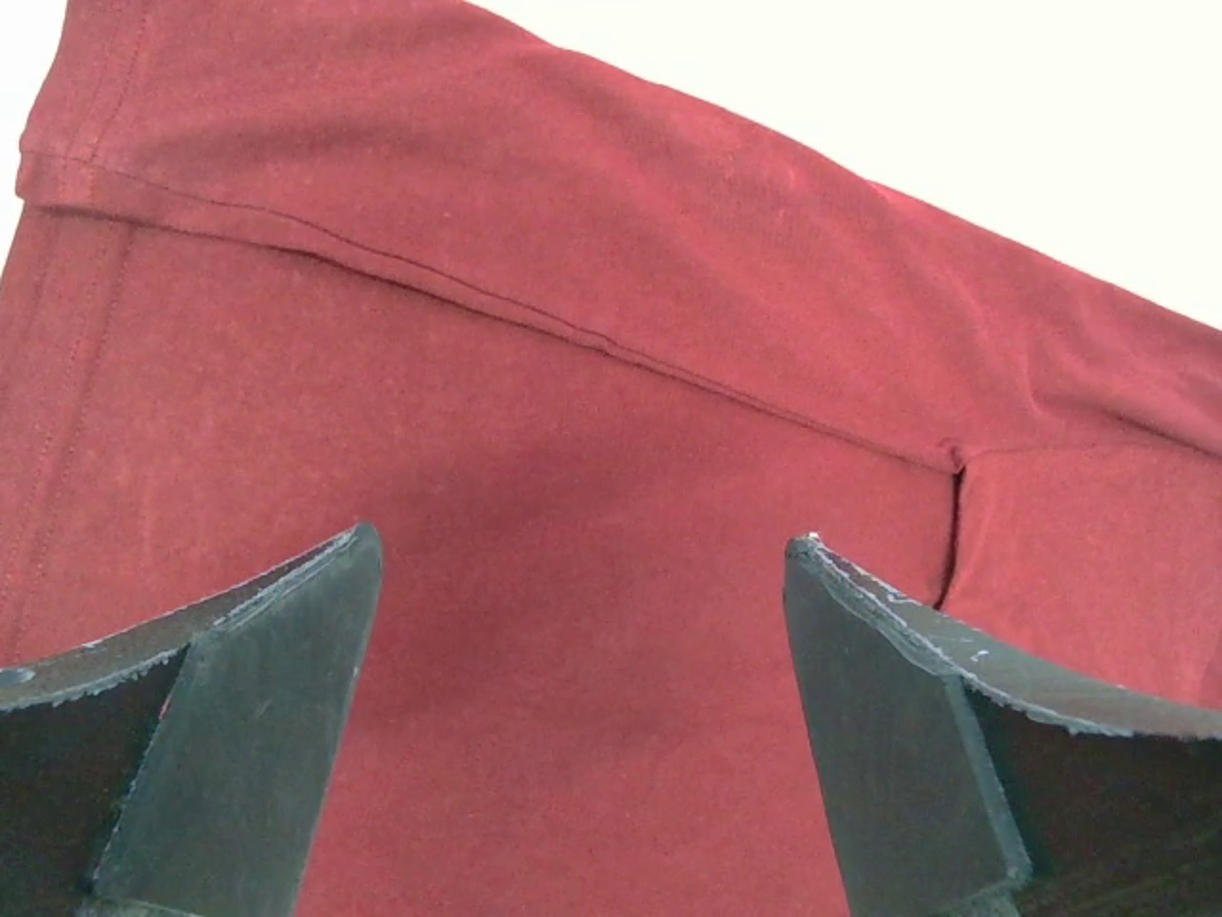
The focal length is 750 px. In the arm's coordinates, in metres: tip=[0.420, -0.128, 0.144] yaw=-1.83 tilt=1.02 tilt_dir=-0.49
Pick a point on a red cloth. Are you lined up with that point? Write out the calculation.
Red cloth: pixel (417, 272)
Going straight down, the gripper lands at: (470, 542)
Offset right in the picture ≈ -0.022 m
Offset up in the picture ≈ 0.094 m
Picture right, in the arm's axes = (cos(yaw), sin(yaw)) = (cos(-1.83), sin(-1.83)) = (-0.256, -0.967)
Picture up, in the arm's axes = (-sin(yaw), cos(yaw)) = (0.967, -0.256)
Move = offset right · picture right + offset up · picture up = -0.022 · (-0.256, -0.967) + 0.094 · (0.967, -0.256) = (0.097, -0.003) m
New position = tip + move = (0.420, -0.128) + (0.097, -0.003) = (0.517, -0.131) m
Distance to move = √(0.097² + (-0.003)²) = 0.097 m
Lined up (within 0.02 m)? 0.097 ≥ 0.02, so no
